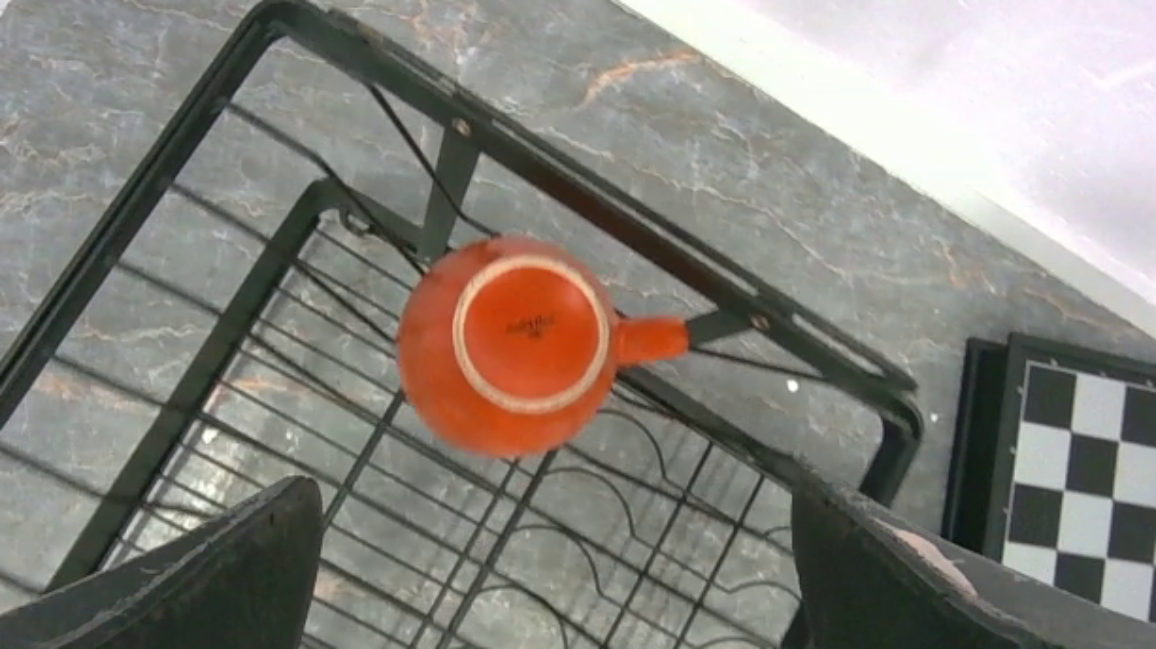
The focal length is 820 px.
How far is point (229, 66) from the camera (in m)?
0.192
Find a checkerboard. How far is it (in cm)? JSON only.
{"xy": [1102, 427], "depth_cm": 48.6}
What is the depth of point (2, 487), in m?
0.395
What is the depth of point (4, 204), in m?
0.400
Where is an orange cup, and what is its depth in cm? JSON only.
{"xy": [513, 338], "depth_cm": 19.7}
